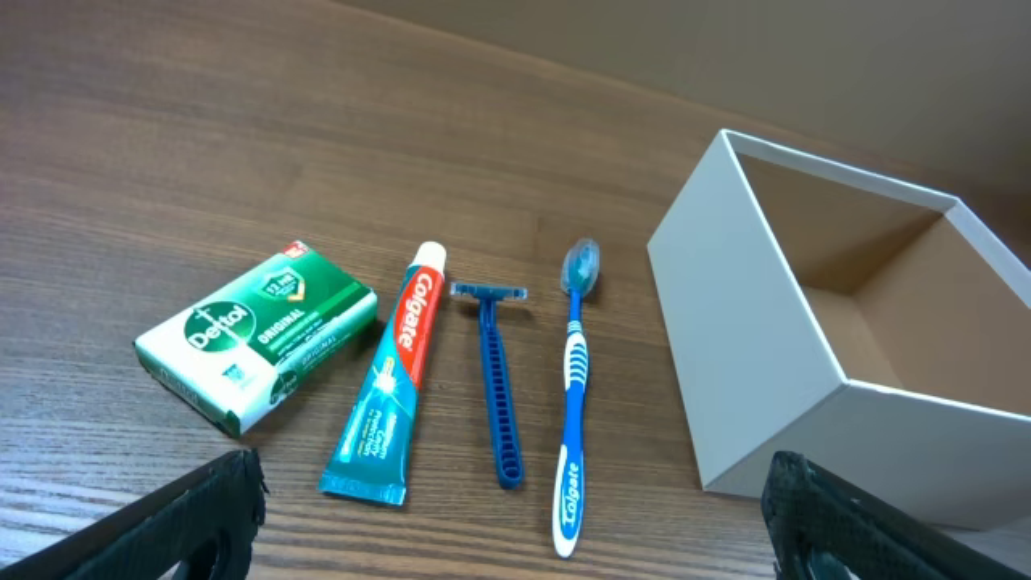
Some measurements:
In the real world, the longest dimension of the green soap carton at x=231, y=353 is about 3.4 inches.
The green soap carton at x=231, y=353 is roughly 2.1 inches across.
